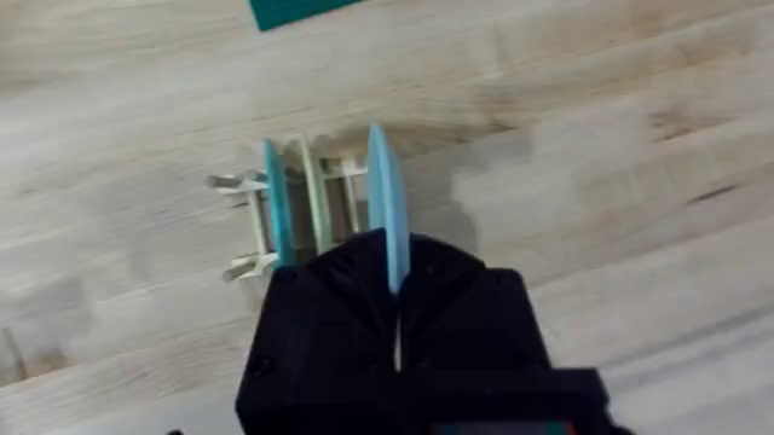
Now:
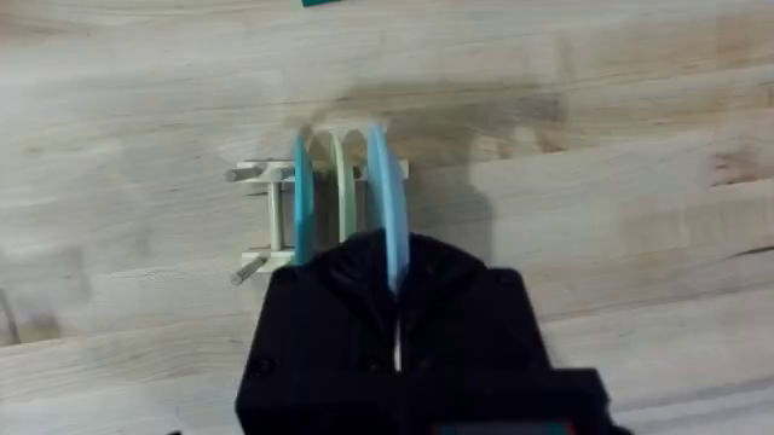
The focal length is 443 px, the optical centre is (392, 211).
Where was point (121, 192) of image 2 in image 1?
[112, 220]
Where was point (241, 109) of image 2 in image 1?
[215, 130]
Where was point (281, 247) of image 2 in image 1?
[267, 250]
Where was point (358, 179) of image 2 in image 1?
[327, 178]
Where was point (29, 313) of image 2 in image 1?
[34, 347]
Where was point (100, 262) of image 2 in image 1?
[98, 289]
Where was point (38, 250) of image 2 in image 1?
[38, 285]
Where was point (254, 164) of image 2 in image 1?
[232, 177]
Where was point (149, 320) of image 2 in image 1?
[149, 339]
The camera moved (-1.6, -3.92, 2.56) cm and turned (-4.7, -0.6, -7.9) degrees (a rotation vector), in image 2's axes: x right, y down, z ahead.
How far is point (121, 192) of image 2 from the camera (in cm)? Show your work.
In image 1: (112, 220)
Lens distortion: small
Without the rotation = (112, 220) rotated by (4.7, 0.6, 7.9) degrees = (121, 146)
Shift in y = 146 - 192 = -46 px
Pixels from centre = 146 - 211 = -65 px
Depth = (focal length · move down - pixels from centre · move ahead) / shift = (443 · (-3.92) - (-65) · 2.56) / (-46) = (-1736.56 - (-166.4)) / (-46) = -1570.16 / (-46) = 34.1 cm
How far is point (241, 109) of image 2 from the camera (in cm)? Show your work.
In image 1: (215, 130)
Lens distortion: small
Without the rotation = (215, 130) rotated by (4.7, 0.6, 7.9) degrees = (232, 68)
Shift in y = 68 - 109 = -41 px
Pixels from centre = 68 - 211 = -143 px
Depth = (focal length · move down - pixels from centre · move ahead) / shift = (443 · (-3.92) - (-143) · 2.56) / (-41) = (-1736.56 - (-366.08)) / (-41) = -1370.48 / (-41) = 33.4 cm
